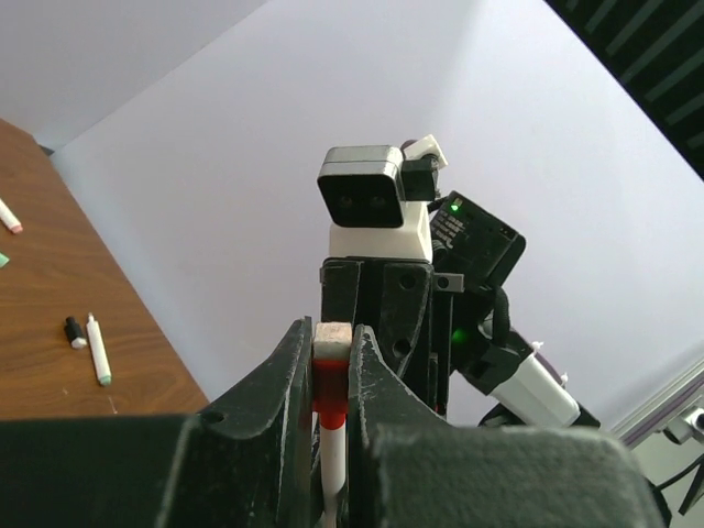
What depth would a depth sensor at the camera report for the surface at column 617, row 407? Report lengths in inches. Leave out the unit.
28.3
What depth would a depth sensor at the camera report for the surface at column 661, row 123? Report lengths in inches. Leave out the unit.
106.9
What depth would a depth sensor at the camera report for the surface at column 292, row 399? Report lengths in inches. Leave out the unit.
3.7
